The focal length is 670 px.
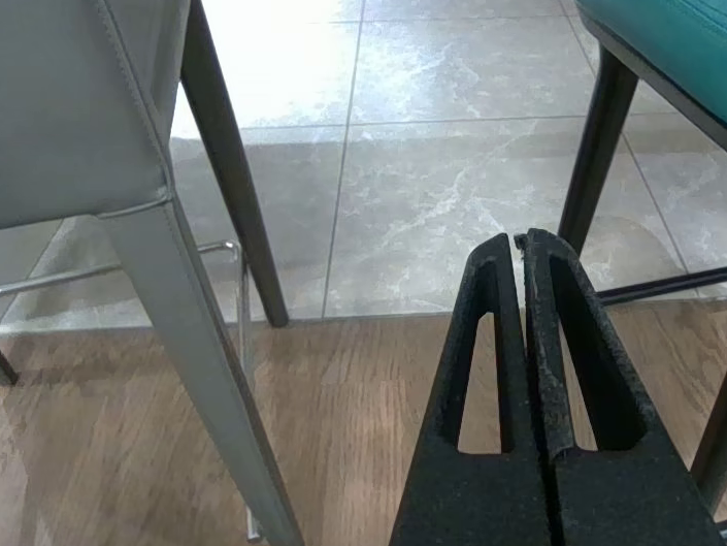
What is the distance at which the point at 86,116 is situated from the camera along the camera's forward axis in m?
0.36

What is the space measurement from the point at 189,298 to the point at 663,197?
996 mm

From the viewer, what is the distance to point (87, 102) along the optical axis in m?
0.35

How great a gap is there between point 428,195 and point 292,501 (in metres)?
0.63

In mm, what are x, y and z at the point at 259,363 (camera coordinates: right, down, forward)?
(-144, 131, 994)

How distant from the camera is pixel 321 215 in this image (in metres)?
1.24

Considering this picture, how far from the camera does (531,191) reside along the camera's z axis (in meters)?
1.22

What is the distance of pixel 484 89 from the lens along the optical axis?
60.15 inches

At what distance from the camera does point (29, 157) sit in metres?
0.37

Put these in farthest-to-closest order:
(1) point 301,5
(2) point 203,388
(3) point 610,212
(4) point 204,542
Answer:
1. (1) point 301,5
2. (3) point 610,212
3. (4) point 204,542
4. (2) point 203,388

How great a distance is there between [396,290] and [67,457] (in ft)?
1.64

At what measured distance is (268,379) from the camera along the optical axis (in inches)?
38.15

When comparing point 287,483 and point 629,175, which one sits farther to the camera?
point 629,175

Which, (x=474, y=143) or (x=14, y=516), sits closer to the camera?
(x=14, y=516)

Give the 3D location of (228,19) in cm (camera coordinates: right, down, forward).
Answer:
(-36.8, -71.2, 195.0)

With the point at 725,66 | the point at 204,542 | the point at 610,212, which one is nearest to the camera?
the point at 725,66

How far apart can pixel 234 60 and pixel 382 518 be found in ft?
4.31

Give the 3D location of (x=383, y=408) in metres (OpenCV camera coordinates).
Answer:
(0.030, 0.183, 0.906)

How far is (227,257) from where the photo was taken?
1.17 meters

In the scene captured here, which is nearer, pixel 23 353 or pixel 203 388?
pixel 203 388

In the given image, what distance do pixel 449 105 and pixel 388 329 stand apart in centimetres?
67.9

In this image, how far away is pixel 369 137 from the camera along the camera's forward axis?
141.7 cm

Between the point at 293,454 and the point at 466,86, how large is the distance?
3.316 feet
